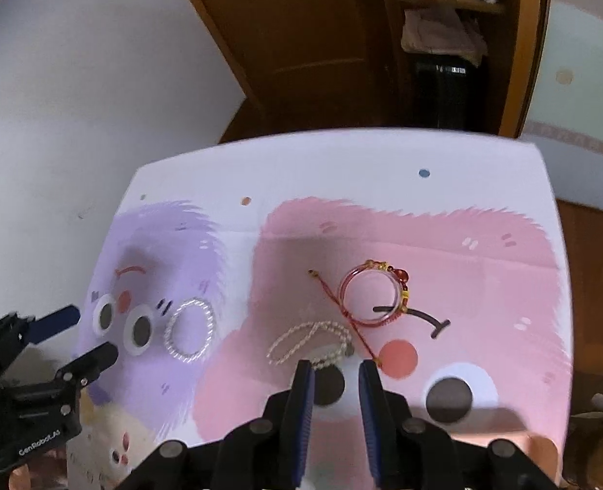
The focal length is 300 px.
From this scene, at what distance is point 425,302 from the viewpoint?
243mm

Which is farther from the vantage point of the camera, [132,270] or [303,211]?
[132,270]

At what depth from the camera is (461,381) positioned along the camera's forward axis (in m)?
0.201

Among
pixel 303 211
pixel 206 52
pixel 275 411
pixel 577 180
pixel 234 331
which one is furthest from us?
pixel 206 52

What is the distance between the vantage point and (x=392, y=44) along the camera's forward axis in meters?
1.130

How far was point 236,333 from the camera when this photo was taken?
0.288m

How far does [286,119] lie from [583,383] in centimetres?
182.9

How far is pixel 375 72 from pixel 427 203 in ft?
4.461

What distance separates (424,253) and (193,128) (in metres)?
1.351

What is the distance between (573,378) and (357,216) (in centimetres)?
95.9

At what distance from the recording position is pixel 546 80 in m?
0.489

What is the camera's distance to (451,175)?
0.964 feet

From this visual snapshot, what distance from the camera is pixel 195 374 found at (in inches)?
11.12

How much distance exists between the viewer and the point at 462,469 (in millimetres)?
52

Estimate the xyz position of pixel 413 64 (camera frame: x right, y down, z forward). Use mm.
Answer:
(371, -668, 873)

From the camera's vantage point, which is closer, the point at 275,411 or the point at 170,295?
the point at 275,411

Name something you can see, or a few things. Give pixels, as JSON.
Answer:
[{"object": "red bracelet", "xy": [373, 297]}, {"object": "pearl necklace", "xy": [310, 341]}, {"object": "round brown post knob", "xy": [599, 452]}]

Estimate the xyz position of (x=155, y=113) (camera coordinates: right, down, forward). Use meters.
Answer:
(-0.623, -0.573, 1.066)
